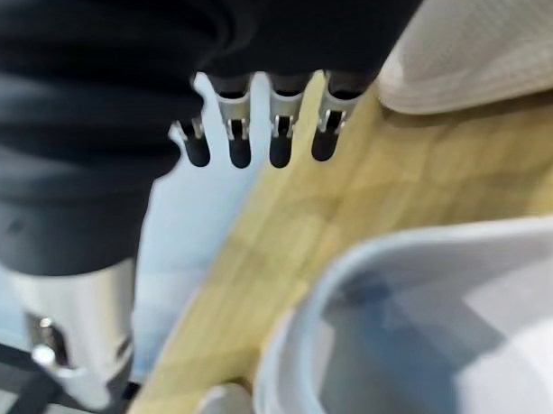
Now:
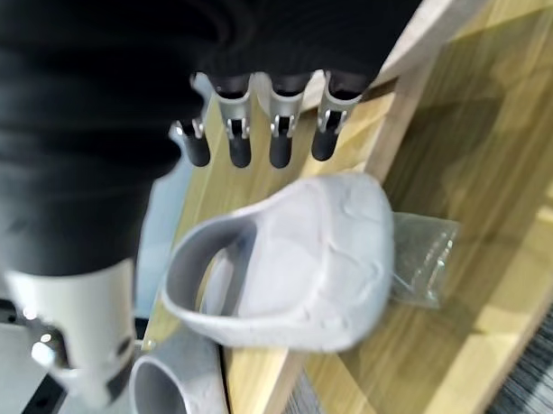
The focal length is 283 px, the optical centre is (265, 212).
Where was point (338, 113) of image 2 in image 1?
on the gripper
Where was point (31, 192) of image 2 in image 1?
on the gripper
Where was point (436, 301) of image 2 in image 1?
out of view
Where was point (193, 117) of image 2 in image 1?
on the gripper
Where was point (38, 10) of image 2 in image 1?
on the gripper
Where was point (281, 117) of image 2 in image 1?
on the gripper
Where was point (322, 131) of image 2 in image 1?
on the gripper
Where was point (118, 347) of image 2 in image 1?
on the gripper
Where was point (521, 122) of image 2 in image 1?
out of view
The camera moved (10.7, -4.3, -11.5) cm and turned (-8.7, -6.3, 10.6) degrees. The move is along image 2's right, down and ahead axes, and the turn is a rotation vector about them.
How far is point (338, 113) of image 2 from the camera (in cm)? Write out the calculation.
In image 1: it moves with the camera, so can't triangulate
Depth by eye: about 11.5 cm
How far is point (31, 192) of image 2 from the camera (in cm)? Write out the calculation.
In image 1: it moves with the camera, so can't triangulate
Depth by eye: about 5.2 cm
